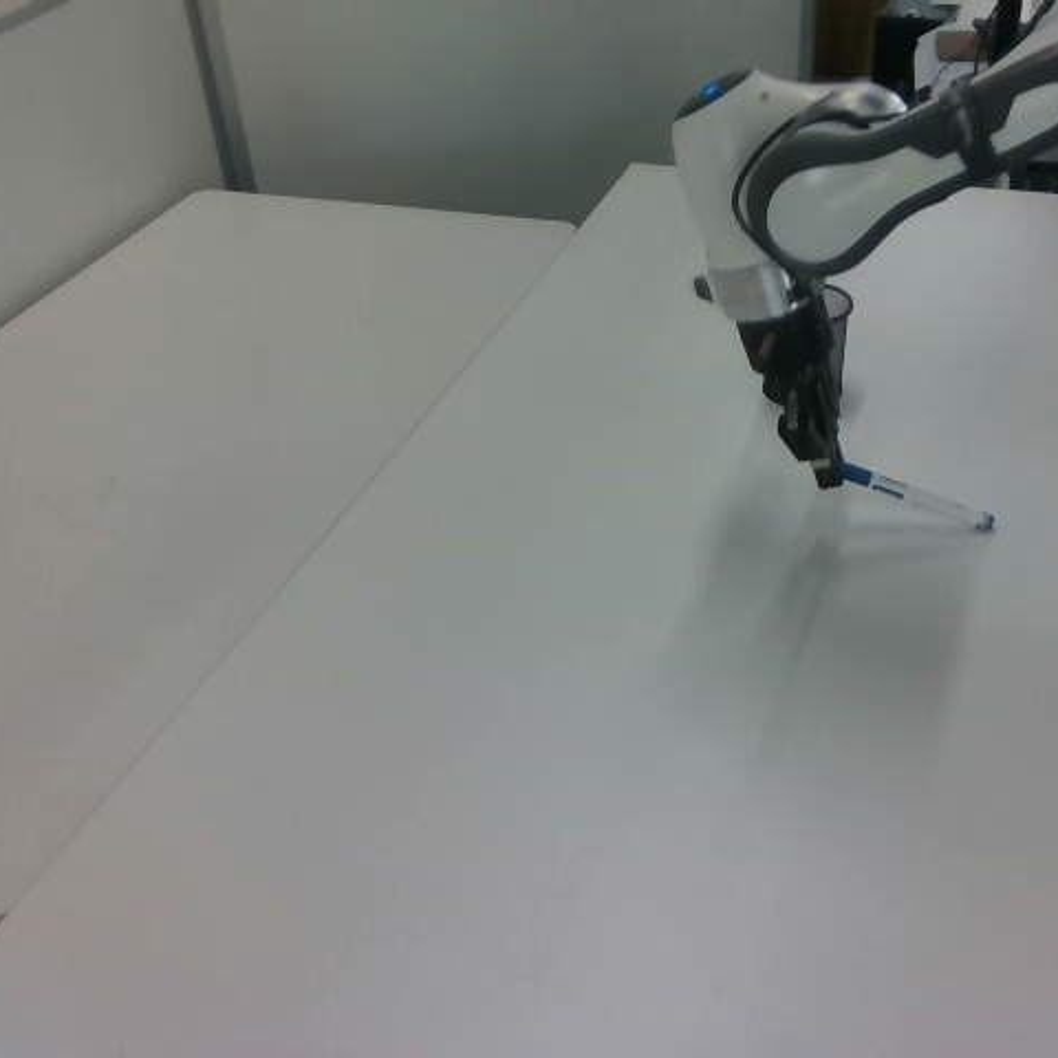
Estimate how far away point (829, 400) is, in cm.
115.8
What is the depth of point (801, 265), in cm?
95.8
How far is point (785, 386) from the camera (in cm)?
111.2
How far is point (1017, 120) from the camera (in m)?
0.86
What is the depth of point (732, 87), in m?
1.00
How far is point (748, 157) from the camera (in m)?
1.01
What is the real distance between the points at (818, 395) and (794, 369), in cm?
4.0
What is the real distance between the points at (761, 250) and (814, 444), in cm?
17.2
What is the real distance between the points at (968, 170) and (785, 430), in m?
0.28
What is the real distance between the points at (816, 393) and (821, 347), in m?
0.04
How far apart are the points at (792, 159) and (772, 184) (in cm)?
2.1
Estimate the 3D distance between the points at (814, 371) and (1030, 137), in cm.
31.1
